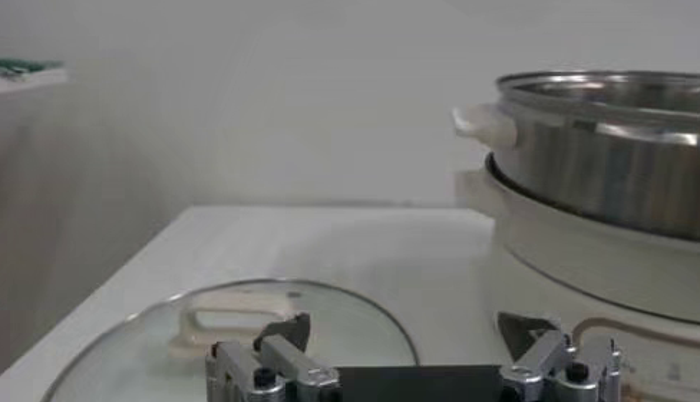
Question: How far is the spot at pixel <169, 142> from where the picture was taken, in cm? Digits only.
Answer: 72.8

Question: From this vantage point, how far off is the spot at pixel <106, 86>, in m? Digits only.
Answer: 0.708

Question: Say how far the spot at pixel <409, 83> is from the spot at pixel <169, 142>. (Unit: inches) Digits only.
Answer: 14.5

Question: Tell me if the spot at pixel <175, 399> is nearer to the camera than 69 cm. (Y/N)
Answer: Y

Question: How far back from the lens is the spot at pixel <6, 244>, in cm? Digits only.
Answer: 81.6

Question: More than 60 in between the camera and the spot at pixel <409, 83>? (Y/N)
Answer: N

